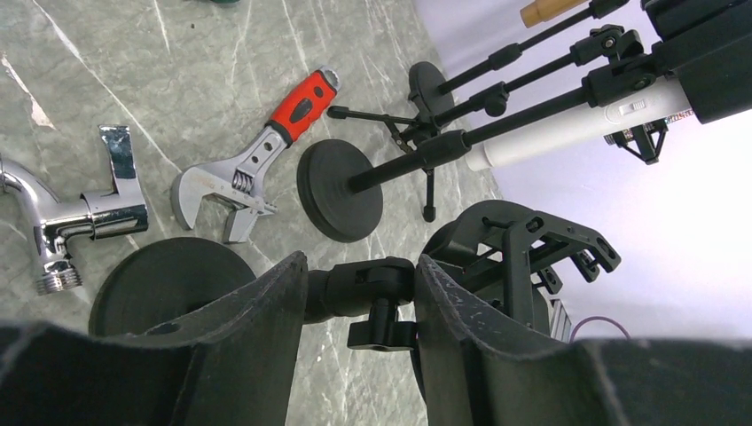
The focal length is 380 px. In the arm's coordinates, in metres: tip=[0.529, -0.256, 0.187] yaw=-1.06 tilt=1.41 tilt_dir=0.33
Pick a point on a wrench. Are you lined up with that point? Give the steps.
Wrench: pixel (225, 179)
Spot straight below the gripper: (355, 261)
Error right in the picture ≈ 0.005 m (measured in the arm's xy plane; from this camera angle, the point appears left of the landing spot)
Error up in the picture ≈ 0.101 m
Picture right, in the arm's axes = (cos(yaw), sin(yaw)) = (cos(-1.06), sin(-1.06)) = (0.489, -0.872)
Picture up, in the arm's axes = (-sin(yaw), cos(yaw)) = (0.872, 0.489)
Move = error right · picture right + error up · picture up = 0.005 · (0.489, -0.872) + 0.101 · (0.872, 0.489) = (0.091, 0.045) m
New position = tip + move = (0.529, -0.256) + (0.091, 0.045) = (0.620, -0.211) m
Length of the move = √(0.091² + 0.045²) = 0.102 m
Lined up (within 0.02 m)? 0.102 ≥ 0.02, so no
